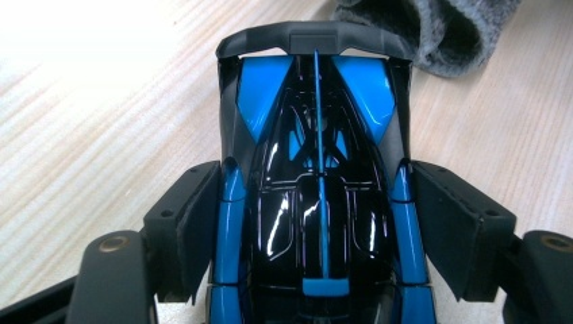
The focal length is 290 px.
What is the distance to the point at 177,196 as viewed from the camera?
71 mm

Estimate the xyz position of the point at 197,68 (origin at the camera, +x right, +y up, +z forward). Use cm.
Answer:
(-4.3, 4.6, 14.3)

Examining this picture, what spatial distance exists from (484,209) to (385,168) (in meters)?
0.027

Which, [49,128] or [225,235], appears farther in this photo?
[49,128]

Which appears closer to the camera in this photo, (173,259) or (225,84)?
(173,259)

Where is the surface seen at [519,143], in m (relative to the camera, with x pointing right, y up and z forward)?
(0.105, 0.008, 0.131)

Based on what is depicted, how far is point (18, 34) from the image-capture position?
15.0cm

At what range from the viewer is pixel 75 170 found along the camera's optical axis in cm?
12.2

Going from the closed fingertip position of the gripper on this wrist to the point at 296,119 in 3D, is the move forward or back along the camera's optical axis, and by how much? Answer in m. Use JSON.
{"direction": "back", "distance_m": 0.027}

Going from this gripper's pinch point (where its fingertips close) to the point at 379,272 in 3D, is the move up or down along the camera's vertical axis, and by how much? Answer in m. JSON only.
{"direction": "down", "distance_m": 0.022}

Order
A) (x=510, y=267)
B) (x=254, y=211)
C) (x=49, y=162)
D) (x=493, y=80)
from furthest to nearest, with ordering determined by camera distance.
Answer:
1. (x=493, y=80)
2. (x=49, y=162)
3. (x=254, y=211)
4. (x=510, y=267)

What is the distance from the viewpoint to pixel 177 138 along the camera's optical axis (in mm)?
128

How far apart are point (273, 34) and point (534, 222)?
0.124 m

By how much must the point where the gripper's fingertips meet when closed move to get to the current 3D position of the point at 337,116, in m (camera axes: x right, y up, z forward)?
(0.006, 0.021, -0.026)

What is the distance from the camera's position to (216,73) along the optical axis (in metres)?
0.142

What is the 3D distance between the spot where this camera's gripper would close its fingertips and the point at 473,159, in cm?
7.4

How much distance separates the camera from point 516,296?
0.058 metres

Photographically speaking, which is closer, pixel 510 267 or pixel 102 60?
pixel 510 267

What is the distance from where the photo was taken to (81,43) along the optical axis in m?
0.148

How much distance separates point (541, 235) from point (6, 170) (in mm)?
181

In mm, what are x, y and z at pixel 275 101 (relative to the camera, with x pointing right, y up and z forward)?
(-4, 18, 88)

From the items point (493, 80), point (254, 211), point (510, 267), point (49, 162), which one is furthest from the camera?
point (493, 80)

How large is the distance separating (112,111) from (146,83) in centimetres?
2.0

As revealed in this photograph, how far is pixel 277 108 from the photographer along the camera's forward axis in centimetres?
8.8

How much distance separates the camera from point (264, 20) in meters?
0.157

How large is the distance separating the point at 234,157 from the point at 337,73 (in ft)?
0.131

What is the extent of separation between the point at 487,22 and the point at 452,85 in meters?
0.032
